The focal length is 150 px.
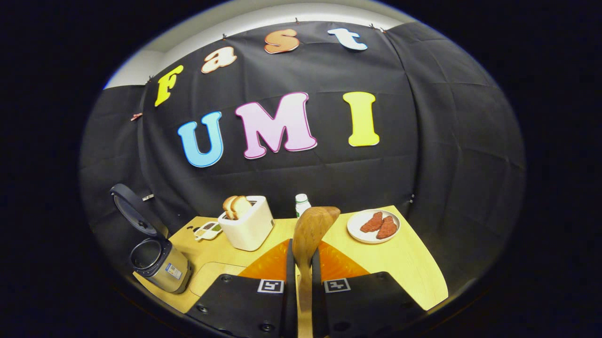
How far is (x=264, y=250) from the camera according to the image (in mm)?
491

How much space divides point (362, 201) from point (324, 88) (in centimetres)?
70.6

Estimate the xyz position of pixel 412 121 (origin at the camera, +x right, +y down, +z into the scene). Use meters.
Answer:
(0.632, -0.345, 0.651)

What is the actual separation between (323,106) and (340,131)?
158mm

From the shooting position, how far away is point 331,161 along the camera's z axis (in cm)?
72.5

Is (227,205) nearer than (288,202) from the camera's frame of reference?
Yes

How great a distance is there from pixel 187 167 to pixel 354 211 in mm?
1024

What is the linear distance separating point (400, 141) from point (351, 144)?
300 mm

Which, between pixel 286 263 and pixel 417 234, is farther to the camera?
pixel 417 234

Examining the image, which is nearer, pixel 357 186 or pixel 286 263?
pixel 286 263

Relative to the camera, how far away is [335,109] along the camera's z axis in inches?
25.86

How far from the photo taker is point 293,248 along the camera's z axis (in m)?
0.105

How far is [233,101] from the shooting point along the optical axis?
2.070ft

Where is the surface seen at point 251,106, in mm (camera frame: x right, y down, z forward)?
(-255, -376, 647)

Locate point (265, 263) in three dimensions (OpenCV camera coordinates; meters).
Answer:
(-0.027, 0.072, 0.088)

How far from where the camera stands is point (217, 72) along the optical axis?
0.564 metres

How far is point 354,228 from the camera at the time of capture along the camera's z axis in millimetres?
528

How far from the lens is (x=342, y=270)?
7.8 cm

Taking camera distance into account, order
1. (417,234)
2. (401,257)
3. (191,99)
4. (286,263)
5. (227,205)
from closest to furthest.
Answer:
(286,263) < (401,257) < (227,205) < (191,99) < (417,234)

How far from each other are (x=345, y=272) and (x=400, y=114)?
0.886m

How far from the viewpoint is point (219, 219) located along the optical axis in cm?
45.5

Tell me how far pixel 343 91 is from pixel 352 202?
26.17 inches

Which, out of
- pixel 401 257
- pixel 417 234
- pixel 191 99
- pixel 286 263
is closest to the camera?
pixel 286 263
